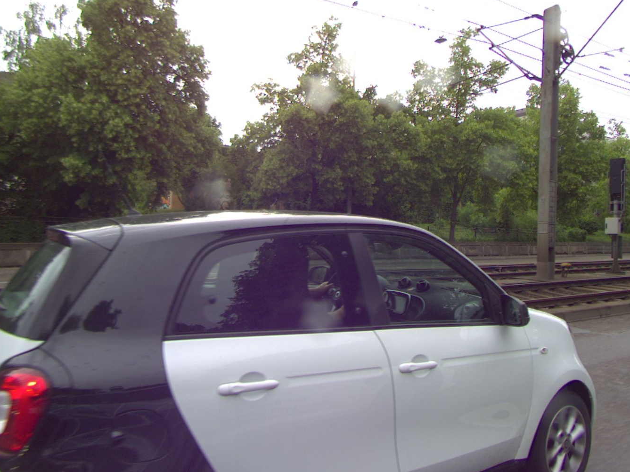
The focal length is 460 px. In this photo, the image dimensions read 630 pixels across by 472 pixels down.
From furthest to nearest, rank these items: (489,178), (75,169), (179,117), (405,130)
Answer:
(489,178)
(405,130)
(179,117)
(75,169)

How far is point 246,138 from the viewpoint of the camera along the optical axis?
2480cm

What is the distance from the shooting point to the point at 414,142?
23.2 metres

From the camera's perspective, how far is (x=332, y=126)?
862 inches

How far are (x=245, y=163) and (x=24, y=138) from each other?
10.4m

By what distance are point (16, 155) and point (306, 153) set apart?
13.0 metres

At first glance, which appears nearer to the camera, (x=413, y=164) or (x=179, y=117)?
(x=179, y=117)

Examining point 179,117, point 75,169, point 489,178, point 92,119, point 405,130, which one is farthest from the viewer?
point 489,178

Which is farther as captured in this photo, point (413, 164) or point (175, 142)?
point (413, 164)

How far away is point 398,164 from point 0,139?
64.7 feet

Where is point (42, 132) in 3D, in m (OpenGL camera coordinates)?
(-11.31, 4.10, -18.45)

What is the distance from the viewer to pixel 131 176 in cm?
2154

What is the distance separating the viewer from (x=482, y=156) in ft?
85.5

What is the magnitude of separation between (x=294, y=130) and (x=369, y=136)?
3.77m

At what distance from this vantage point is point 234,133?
988 inches

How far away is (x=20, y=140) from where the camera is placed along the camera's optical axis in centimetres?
1936

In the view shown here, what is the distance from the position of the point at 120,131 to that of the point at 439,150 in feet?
60.1

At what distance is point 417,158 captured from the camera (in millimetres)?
27229

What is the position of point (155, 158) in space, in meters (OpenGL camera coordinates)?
(-6.64, 3.10, -18.83)

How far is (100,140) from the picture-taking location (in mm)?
16519

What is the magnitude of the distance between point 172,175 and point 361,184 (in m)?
9.42

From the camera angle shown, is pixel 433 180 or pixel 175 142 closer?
pixel 175 142

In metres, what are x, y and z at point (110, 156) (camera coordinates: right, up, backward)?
(-8.00, 2.99, -17.55)
